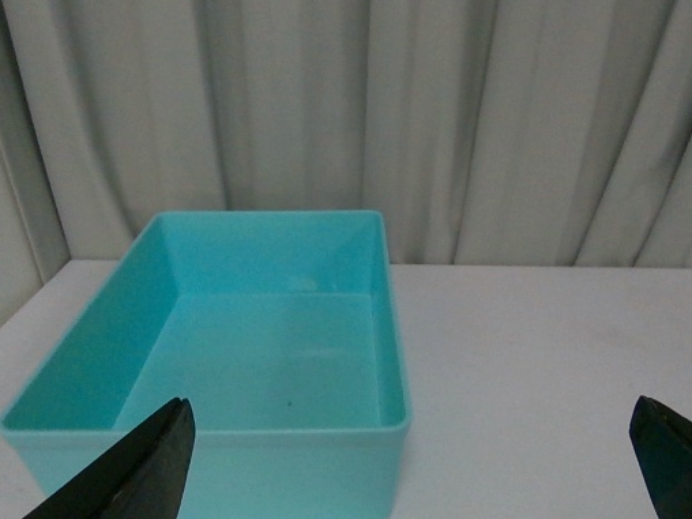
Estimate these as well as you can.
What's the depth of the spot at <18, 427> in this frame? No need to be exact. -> 315 millimeters from the camera.
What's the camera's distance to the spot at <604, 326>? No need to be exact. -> Roughly 582 millimeters.
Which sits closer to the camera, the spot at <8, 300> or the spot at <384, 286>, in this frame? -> The nearer one is the spot at <384, 286>.
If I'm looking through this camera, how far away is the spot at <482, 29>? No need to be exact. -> It's about 548 millimeters away.
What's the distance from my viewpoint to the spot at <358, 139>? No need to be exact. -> Close to 603 millimeters.
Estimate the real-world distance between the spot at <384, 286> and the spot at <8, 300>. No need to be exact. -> About 414 millimeters, straight-line.
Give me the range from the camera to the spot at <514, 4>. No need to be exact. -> Approximately 528 millimeters.
